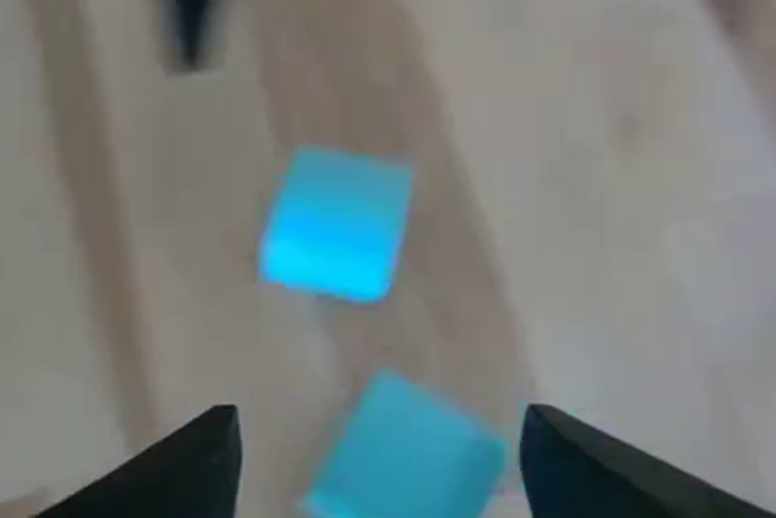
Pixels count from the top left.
- Quick check: fingertips to the cube at (405, 470), along the approach axis, how far? I need it in mm. A rough figure will do. Just the number.
= 7
- Verify: TCP axis passes within 26 mm of the cube at (405, 470). Yes or no?
= Yes.
